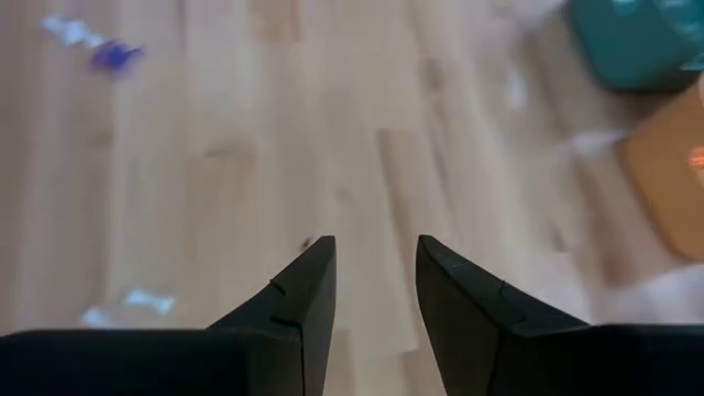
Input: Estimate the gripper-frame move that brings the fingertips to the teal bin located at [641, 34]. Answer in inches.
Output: 8.6 inches right, 3.1 inches up, 8.3 inches forward.
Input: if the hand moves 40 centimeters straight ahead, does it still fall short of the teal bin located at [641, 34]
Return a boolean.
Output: False
